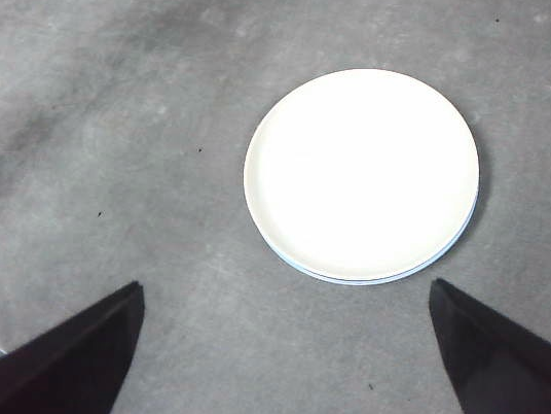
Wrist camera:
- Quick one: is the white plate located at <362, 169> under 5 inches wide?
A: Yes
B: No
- B
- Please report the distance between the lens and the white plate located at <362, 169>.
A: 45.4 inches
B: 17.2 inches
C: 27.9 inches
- B
